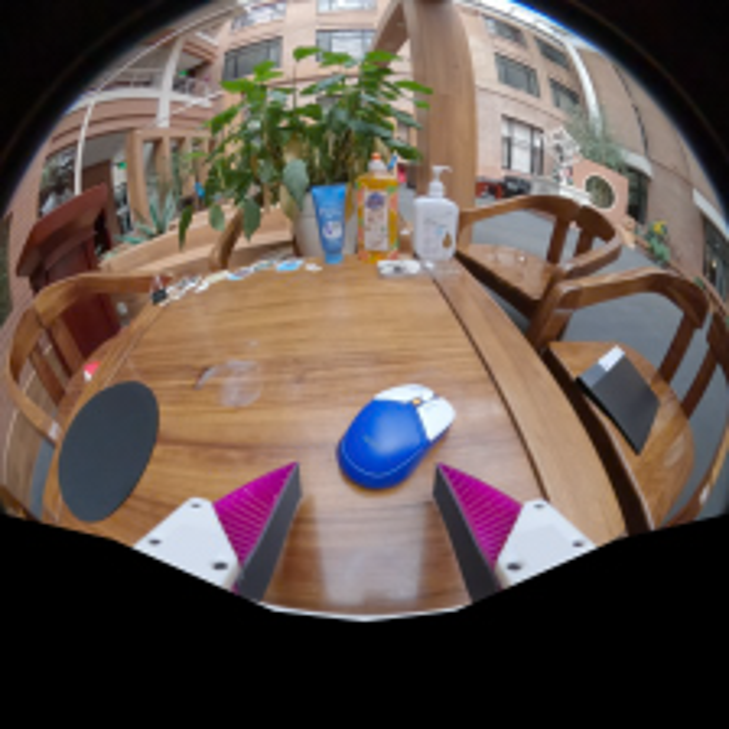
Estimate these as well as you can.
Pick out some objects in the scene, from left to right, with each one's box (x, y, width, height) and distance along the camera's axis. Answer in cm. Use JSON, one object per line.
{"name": "blue squeeze tube", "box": [312, 182, 33, 82], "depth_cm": 46.6}
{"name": "blue and white computer mouse", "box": [338, 384, 118, 104], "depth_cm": 19.6}
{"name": "orange liquid bottle", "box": [355, 153, 45, 111], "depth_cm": 44.7}
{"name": "white pump bottle", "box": [413, 166, 46, 94], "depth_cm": 47.9}
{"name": "wooden chair", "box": [456, 195, 166, 124], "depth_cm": 86.1}

